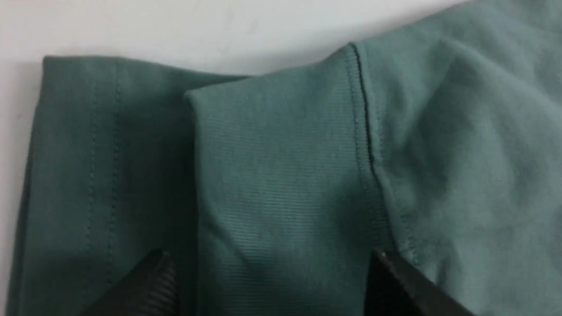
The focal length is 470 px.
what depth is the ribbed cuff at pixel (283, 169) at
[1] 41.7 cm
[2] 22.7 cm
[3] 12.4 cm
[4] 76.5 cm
[3]
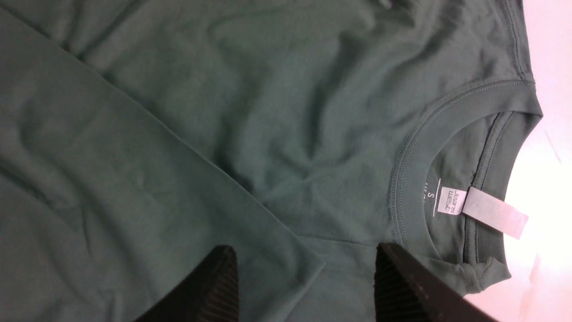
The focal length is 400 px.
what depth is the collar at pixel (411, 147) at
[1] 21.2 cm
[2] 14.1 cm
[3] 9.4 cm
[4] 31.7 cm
[4]
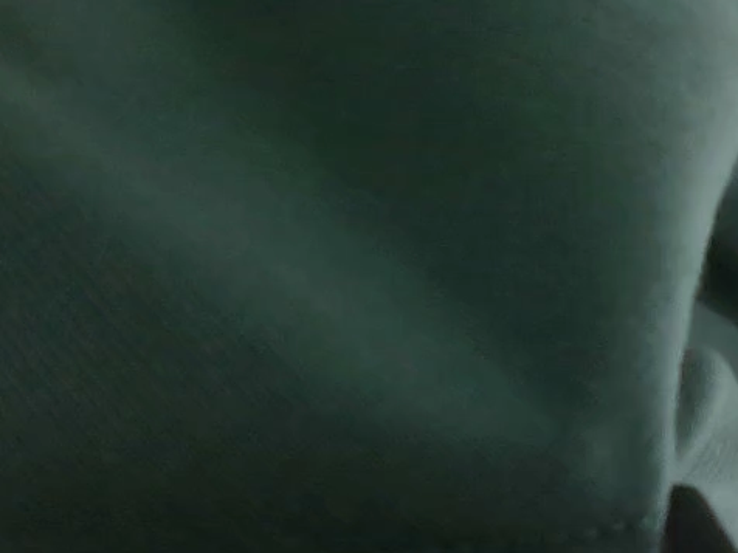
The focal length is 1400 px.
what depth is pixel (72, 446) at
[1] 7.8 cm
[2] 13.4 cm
[2]
